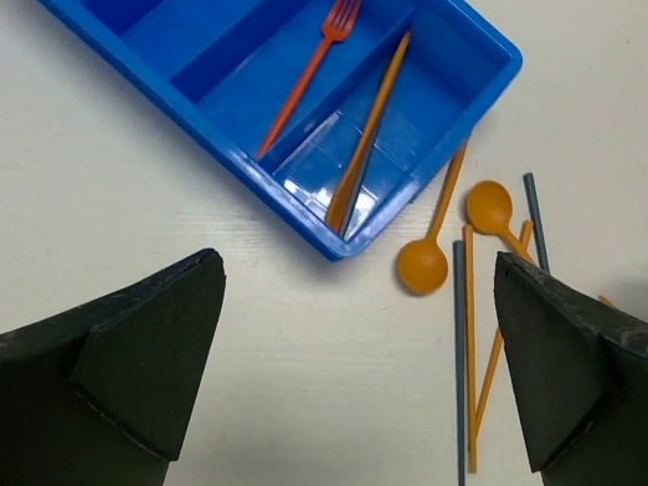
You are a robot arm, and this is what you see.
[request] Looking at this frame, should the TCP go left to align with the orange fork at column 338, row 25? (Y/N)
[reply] Y
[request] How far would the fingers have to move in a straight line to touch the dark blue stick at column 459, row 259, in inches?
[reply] about 10.1 inches
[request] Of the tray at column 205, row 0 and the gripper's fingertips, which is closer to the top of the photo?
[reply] the tray at column 205, row 0
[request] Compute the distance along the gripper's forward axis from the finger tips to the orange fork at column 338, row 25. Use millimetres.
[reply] about 298 millimetres
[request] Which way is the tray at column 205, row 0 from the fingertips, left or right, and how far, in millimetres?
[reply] left by 137 millimetres
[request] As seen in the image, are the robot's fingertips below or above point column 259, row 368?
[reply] above
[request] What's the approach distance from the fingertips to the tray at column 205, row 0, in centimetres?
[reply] about 30.4 centimetres
